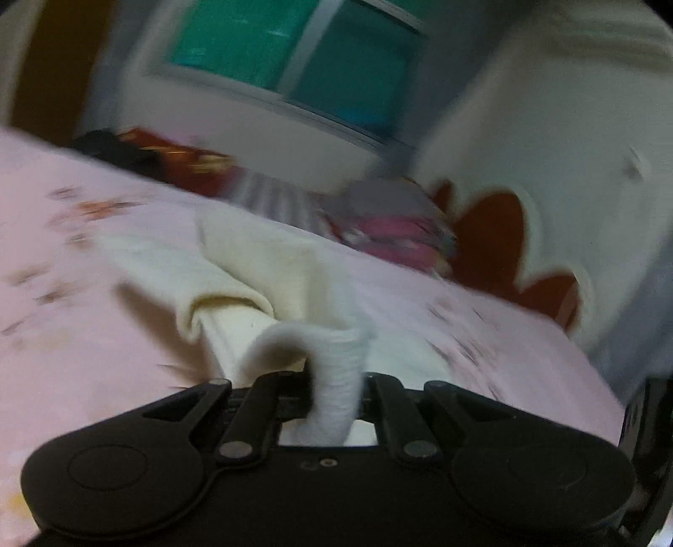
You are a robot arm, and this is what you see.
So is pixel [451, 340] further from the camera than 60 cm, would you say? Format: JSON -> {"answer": false}
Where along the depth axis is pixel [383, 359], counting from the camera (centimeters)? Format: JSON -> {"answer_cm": 34.0}
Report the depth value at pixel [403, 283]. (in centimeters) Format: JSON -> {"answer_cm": 54.7}
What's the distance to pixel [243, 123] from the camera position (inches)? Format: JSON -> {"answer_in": 64.3}
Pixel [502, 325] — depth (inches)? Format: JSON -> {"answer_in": 24.4}
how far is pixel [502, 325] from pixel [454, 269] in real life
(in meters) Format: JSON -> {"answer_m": 1.011}
